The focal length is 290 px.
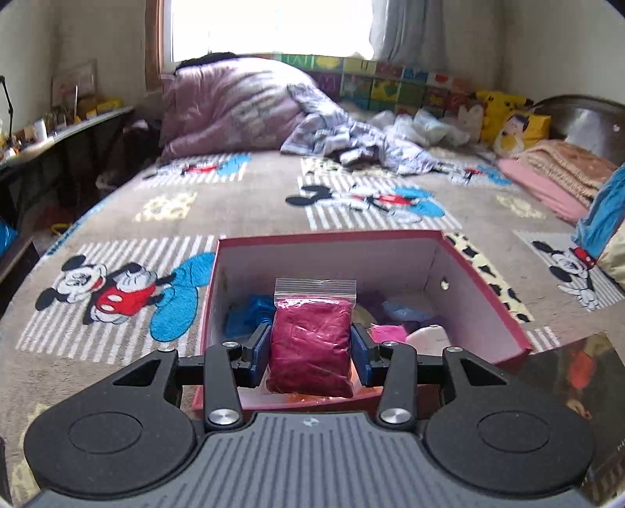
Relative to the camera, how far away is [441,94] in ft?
4.766

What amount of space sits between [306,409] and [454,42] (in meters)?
2.009

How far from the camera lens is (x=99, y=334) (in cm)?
31.0

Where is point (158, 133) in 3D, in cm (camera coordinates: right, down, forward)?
(-75.1, -62.9, 121.0)

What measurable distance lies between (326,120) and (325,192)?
1.611 feet

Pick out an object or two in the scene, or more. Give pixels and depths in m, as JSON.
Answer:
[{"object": "rumpled duvet", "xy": [241, 105], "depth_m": 0.976}, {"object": "open red box", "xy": [484, 291], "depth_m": 0.266}]

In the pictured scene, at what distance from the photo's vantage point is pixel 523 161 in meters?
0.919

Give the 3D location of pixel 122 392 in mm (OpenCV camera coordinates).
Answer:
(-51, 36, 61)

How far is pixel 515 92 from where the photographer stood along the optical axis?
1.317 m

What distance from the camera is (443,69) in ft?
4.454

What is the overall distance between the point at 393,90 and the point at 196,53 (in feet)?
3.792

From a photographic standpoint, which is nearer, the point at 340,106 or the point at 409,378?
the point at 409,378

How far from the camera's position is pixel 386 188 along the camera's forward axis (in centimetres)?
74.6

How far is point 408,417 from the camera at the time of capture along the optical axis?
59 mm

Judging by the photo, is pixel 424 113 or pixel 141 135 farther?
pixel 424 113

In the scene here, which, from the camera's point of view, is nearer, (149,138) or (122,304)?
(122,304)

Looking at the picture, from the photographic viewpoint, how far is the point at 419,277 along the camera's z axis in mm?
387

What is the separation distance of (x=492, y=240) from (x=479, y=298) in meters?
0.354
